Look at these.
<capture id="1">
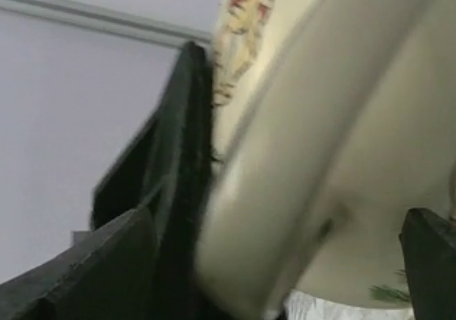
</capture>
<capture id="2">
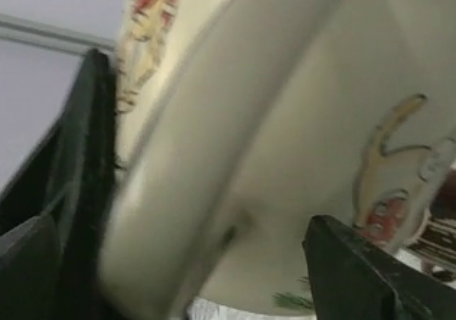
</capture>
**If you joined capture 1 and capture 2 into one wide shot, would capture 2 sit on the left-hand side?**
No.

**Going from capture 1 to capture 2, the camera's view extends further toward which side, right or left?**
Right.

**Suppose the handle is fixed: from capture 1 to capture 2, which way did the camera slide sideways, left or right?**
Right.

